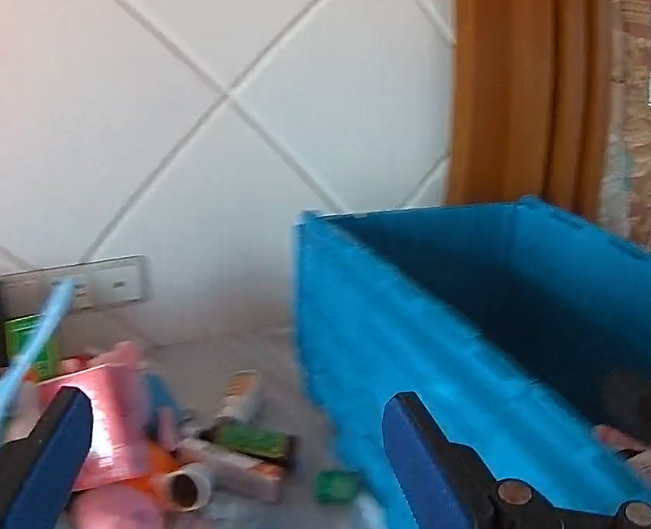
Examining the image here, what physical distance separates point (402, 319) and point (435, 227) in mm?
301

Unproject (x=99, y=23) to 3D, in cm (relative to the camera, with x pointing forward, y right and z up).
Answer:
(56.9, -31.0, 35.4)

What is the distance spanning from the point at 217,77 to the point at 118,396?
505 millimetres

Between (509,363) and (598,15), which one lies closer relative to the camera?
(509,363)

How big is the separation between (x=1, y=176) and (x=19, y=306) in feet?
0.705

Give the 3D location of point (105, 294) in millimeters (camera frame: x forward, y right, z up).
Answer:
(710, -353, -48)

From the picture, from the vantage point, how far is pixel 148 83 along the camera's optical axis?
0.638 metres

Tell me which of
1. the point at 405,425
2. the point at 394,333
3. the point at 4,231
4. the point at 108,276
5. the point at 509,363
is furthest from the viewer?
the point at 108,276

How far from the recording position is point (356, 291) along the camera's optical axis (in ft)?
1.431

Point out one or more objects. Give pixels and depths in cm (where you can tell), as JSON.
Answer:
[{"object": "blue crate", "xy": [399, 335], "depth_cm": 37.6}, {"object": "small green packet", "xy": [337, 487], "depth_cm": 50.8}, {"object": "light blue plastic hanger", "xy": [19, 374]}]

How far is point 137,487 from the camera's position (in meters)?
0.420

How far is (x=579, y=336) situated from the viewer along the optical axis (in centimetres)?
61.2

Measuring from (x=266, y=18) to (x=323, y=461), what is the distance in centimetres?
65.9

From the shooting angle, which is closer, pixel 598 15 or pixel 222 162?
pixel 222 162

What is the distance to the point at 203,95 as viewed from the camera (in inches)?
27.03

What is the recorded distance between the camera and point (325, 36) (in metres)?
0.745

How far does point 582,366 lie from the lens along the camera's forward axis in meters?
0.605

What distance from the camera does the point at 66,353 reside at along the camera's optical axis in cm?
71.4
